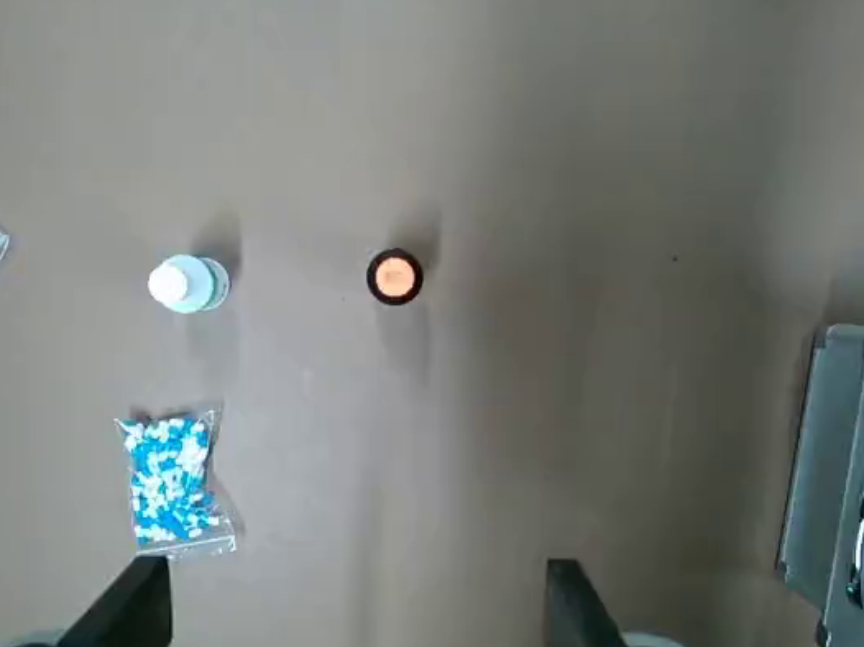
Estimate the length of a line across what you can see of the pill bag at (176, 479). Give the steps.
Actual size ≈ 13.1 cm
Opposite edges: (167, 417), (187, 553)
Size in the image = √((187 − 167)² + (553 − 417)²) = 137 px
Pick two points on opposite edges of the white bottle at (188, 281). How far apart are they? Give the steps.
Actual size ≈ 4.3 cm
Opposite edges: (188, 256), (188, 312)
Size in the image = 312 − 256 = 56 px
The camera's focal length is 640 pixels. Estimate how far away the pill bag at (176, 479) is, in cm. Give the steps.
Depth = focal length × actual size ÷ size in the image = 640 × 13.1 ÷ 137 = 61.2 cm
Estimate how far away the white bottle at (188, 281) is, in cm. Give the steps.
Depth = focal length × actual size ÷ size in the image = 640 × 4.3 ÷ 56 = 49.1 cm
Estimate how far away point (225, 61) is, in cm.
54.5
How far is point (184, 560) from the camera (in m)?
0.597
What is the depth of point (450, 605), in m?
0.605
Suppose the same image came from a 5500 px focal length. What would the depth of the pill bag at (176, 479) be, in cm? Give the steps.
Depth = focal length × actual size ÷ size in the image = 5500 × 13.1 ÷ 137 = 525.9 cm
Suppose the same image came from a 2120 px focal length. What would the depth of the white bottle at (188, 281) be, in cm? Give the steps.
Depth = focal length × actual size ÷ size in the image = 2120 × 4.3 ÷ 56 = 162.8 cm
